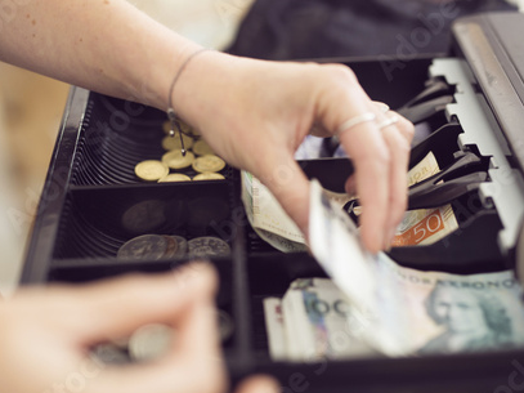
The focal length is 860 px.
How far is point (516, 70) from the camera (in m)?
0.469
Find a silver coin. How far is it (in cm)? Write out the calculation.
Position in the image: (143, 248)
Edges: (117, 251), (166, 244)
Apparent span = √((166 − 117)² + (251 − 244)²) = 49 px
Actual span ≈ 2.6 cm
Depth = focal length × actual span / apparent span = 860 × 2.6 / 49 = 45.6 cm
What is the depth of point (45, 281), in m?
0.383
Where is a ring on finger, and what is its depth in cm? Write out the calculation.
Position in the image: (355, 121)
Edges: (335, 133), (374, 114)
Apparent span = √((374 − 335)² + (133 − 114)²) = 43 px
Actual span ≈ 2.0 cm
Depth = focal length × actual span / apparent span = 860 × 2.0 / 43 = 40.0 cm
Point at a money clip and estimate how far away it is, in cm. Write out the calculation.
Position in the image: (448, 183)
Edges: (408, 205), (483, 164)
Apparent span = √((483 − 408)² + (205 − 164)²) = 85 px
Actual span ≈ 4.3 cm
Depth = focal length × actual span / apparent span = 860 × 4.3 / 85 = 43.5 cm
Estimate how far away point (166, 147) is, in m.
0.523
